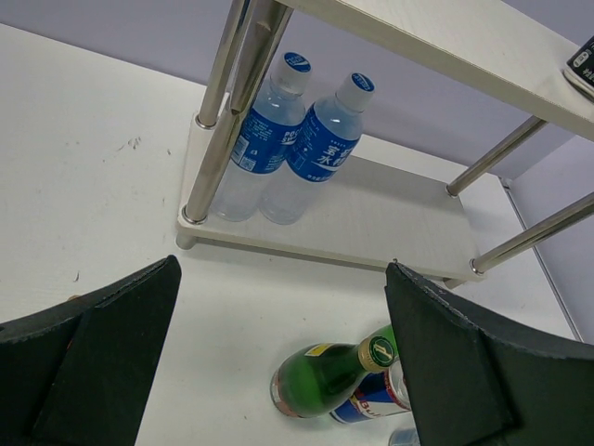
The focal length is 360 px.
How far should you strafe to line up with the yellow label at (316, 350)? Reply in plain English. Estimate: 0.026 meters to the right.
How far is the green bottle at (314, 380) in front of your fingers, counting only the direction they point? Reply in plain English. About 0.024 meters, forward only.
Test item: indicate whether the green bottle at (314, 380) is located left or right of the gripper. Reply in plain English. Right, that's it.
Say whether the black can is less than 0.8 meters from the pincer tips. Answer yes or no. Yes.
Give the along-axis distance from the fingertip plane to the yellow label at (316, 350). Reply in plain English. It's 0.053 meters.
